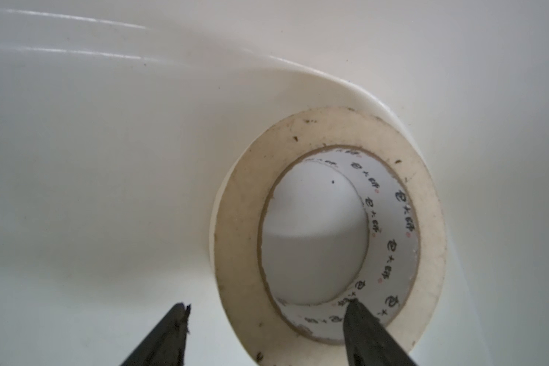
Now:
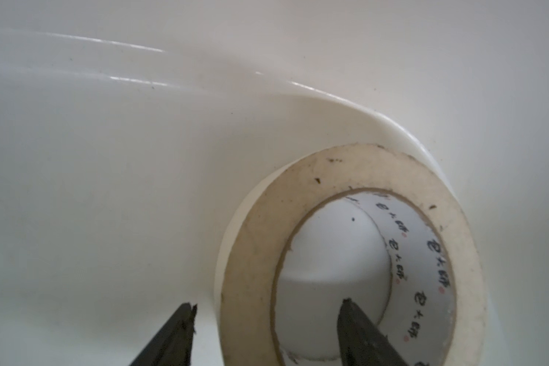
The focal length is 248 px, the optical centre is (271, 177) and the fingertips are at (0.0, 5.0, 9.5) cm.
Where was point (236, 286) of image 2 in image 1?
[227, 229]
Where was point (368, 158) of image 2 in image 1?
[340, 119]
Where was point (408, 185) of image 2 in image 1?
[376, 142]
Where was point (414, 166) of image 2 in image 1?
[381, 126]
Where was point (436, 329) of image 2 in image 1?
[404, 268]
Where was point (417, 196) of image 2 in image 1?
[384, 152]
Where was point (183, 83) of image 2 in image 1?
[173, 59]
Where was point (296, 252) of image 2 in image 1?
[278, 201]
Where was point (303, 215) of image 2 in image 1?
[283, 169]
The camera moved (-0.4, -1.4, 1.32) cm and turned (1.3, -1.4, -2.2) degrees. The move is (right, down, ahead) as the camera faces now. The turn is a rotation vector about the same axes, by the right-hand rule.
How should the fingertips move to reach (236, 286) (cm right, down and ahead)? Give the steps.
Same point in image 1: (227, 229)
Lens distortion: small
With the camera's turn undone = (227, 229) rotated by (-1.3, 1.4, 2.2) degrees = (231, 233)
Shift in y = 233 - 286 = -53 px
Pixels from centre = 233 - 177 = 56 px
Depth = (focal length · move down - pixels from centre · move ahead) / shift = (248 · (-1.4) - 56 · 1.32) / (-53) = (-347.2 - 73.92) / (-53) = -421.12 / (-53) = 7.9 cm
Right of the camera ≈ -1.1 cm
Down from the camera ≈ 3.3 cm
From the fingertips = (right, down, depth) - fingertips = (-1.1, 3.3, 7.9) - (0.0, 5.0, 9.5) = (-1.1, -1.7, -1.6) cm
Would closing now pinch that exact spot? no
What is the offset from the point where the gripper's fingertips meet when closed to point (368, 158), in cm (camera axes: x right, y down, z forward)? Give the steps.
Same point in image 1: (340, 119)
Lens distortion: small, but non-square pixels can throw off triangulation
Estimated depth ≈ 10.1 cm
Right of the camera = (x - centre x) · depth / focal length = (368 - 271) · 10.1 / 248 = 4.0 cm
Down from the camera = (y - centre y) · depth / focal length = (158 - 177) · 10.1 / 248 = -0.8 cm
From the fingertips = (right, down, depth) - fingertips = (4.0, -0.8, 10.1) - (0.0, 5.0, 9.5) = (4.0, -5.8, 0.6) cm
Would closing now pinch that exact spot? no
